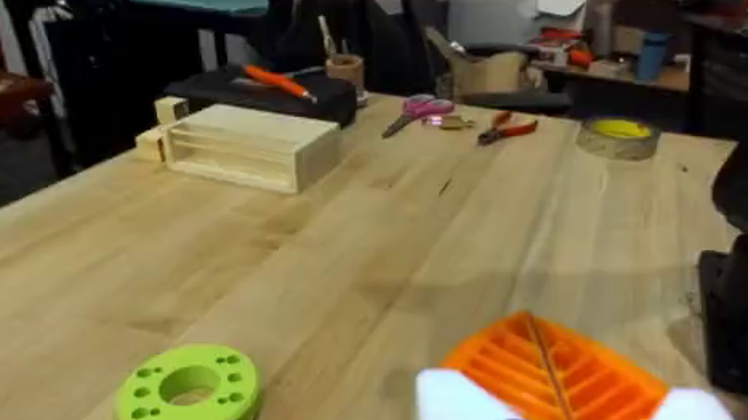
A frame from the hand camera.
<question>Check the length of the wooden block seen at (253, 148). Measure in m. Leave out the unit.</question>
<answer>0.210</answer>
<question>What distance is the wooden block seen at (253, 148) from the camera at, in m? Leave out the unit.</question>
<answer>0.682</answer>
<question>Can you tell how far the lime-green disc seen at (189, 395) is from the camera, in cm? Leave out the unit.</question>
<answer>39.2</answer>
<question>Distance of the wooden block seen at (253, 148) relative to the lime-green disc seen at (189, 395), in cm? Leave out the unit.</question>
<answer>37.5</answer>
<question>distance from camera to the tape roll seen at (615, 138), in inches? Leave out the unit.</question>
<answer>30.6</answer>
